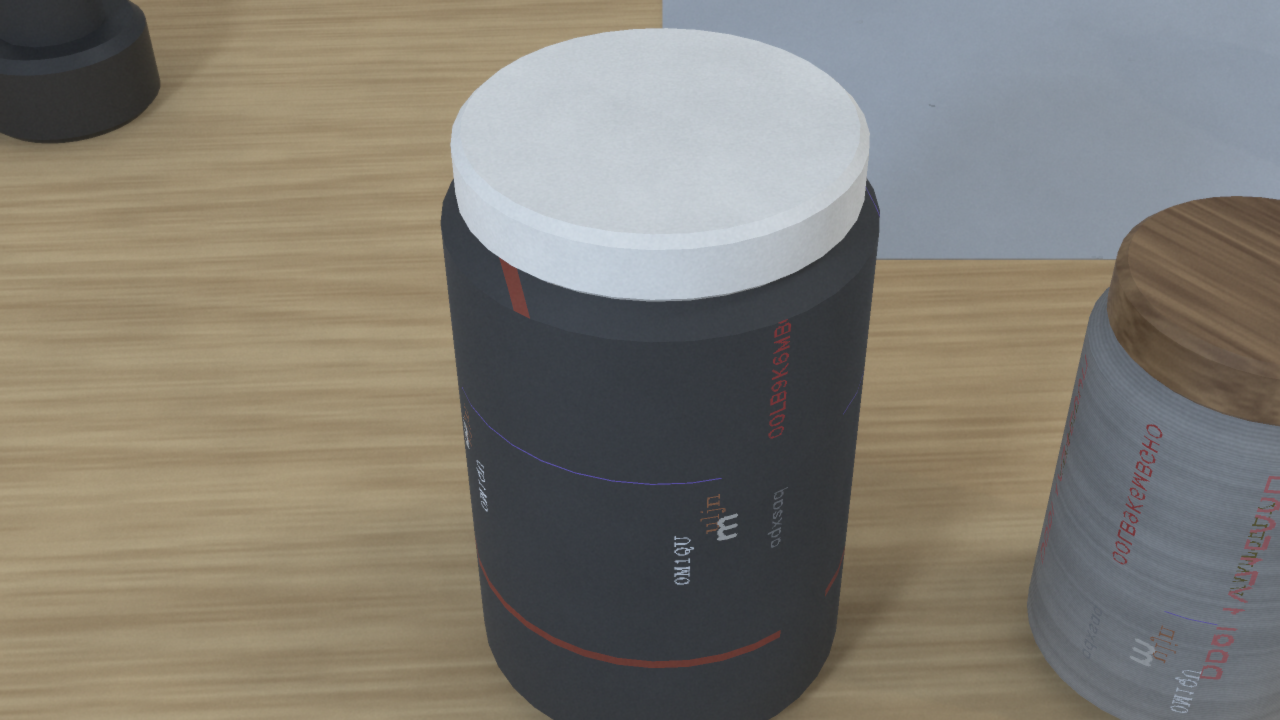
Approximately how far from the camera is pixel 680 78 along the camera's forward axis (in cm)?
31.5

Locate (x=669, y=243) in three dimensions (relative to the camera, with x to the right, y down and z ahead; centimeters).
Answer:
(0.5, -2.1, 27.1)

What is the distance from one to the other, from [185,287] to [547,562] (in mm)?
233

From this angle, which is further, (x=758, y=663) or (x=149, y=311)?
(x=149, y=311)

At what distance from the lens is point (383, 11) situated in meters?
0.662

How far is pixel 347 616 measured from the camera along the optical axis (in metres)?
0.396

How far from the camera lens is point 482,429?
321mm

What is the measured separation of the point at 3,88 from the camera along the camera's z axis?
56.2 cm

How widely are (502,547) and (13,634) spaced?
144mm

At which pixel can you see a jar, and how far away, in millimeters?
[660, 367], 284 millimeters

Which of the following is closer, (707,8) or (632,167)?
(632,167)

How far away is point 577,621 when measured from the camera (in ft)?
1.096

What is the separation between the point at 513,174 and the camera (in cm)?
28.7

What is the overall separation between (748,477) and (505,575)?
6.9 centimetres

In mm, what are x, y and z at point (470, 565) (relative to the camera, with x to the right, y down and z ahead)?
(-45, 55, 409)

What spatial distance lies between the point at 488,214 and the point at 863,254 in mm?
73

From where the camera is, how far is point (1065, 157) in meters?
0.564

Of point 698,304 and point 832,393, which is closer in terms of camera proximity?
point 698,304
